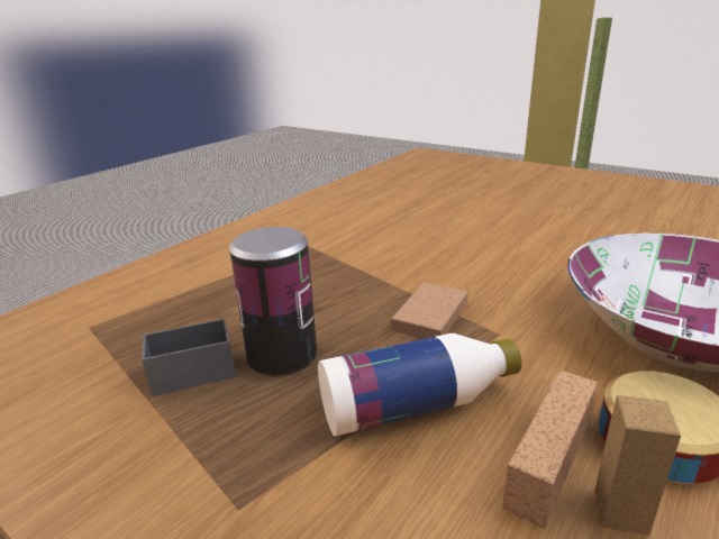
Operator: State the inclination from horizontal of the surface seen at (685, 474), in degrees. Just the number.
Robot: 90
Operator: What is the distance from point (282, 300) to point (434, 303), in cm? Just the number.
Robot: 18.2
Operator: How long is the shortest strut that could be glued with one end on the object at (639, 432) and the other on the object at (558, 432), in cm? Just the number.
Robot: 1.8
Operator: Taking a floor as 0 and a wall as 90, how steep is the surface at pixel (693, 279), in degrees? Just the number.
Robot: 46
